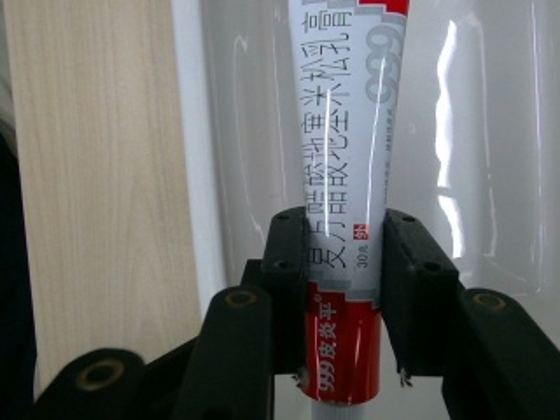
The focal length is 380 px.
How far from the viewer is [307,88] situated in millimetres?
84

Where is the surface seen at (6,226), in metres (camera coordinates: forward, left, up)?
(0.301, 0.207, -0.013)

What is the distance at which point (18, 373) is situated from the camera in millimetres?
320

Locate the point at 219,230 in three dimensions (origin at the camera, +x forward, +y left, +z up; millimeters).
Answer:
(230, 35, -12)

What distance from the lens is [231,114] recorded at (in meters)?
0.225

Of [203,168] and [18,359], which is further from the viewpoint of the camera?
[18,359]

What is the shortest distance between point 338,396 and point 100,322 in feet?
0.638

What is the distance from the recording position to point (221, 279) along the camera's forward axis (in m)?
0.232

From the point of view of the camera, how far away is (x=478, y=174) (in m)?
0.219

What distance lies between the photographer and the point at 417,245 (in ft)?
0.262

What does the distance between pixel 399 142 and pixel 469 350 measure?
0.176m

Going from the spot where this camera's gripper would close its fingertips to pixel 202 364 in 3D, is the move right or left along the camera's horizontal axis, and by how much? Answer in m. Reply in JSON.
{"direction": "left", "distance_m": 0.027}

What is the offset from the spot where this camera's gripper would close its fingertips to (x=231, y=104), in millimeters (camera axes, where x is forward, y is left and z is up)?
(113, 44, 68)

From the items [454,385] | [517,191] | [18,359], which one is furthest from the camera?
[18,359]

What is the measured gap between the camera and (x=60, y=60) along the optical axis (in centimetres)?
22.9

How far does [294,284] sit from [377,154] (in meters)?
0.035

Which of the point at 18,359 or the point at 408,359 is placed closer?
the point at 408,359

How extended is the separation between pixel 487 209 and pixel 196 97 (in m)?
0.185

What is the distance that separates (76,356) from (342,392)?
211 mm

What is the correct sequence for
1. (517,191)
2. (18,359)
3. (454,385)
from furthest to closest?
1. (18,359)
2. (517,191)
3. (454,385)

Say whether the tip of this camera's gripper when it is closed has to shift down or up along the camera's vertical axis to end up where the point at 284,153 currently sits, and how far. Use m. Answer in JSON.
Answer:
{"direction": "up", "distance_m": 0.040}

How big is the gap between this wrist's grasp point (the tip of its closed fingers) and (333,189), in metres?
0.027

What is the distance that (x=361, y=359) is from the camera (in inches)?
3.53

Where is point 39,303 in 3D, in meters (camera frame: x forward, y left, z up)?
(0.240, 0.146, -0.057)

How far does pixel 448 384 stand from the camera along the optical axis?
7.1cm

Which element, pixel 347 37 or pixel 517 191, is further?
pixel 517 191

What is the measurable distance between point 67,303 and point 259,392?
23.0 cm
